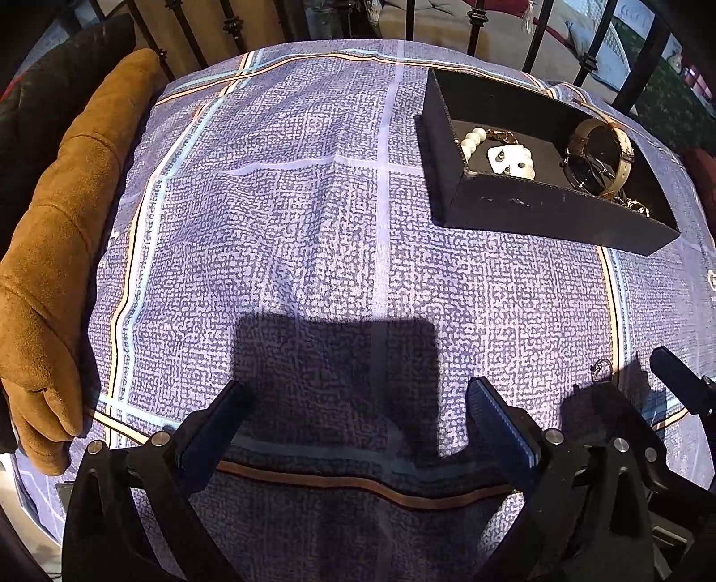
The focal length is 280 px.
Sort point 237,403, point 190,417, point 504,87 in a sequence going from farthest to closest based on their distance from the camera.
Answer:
point 504,87
point 237,403
point 190,417

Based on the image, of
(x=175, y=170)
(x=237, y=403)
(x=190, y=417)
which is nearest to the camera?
(x=190, y=417)

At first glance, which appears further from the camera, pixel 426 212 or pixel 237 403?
pixel 426 212

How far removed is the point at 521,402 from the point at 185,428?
13.7 centimetres

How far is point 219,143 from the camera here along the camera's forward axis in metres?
0.156

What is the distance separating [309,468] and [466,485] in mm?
69

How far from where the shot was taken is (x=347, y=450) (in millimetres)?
101

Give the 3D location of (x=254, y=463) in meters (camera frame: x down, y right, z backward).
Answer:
(0.070, -0.045, -0.099)

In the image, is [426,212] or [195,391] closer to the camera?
[195,391]

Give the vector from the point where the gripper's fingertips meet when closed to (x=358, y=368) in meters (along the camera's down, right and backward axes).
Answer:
(-0.007, 0.001, 0.019)

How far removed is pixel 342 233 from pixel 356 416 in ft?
0.269

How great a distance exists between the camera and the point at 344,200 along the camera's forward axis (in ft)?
0.434

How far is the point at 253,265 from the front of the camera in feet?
0.409

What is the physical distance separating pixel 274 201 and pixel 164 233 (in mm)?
78

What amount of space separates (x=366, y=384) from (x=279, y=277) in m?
0.061

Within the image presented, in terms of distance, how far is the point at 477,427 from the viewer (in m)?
0.103

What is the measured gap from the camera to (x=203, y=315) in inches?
4.75

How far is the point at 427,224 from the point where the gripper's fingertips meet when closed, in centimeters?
8.1

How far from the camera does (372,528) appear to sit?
88mm

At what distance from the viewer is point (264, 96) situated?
0.167m

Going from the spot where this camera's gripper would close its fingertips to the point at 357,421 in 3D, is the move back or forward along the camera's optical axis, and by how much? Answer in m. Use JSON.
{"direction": "back", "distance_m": 0.026}

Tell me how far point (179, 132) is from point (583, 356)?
33.1 centimetres

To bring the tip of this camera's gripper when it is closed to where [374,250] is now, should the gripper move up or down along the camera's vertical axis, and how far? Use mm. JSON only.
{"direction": "up", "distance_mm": 58}

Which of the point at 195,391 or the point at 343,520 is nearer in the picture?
the point at 343,520

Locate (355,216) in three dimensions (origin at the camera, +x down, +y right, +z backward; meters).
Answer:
(-0.041, -0.001, -0.130)

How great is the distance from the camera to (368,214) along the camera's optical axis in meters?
0.131

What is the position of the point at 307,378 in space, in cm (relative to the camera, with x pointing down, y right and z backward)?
(3.2, -2.1, -11.0)
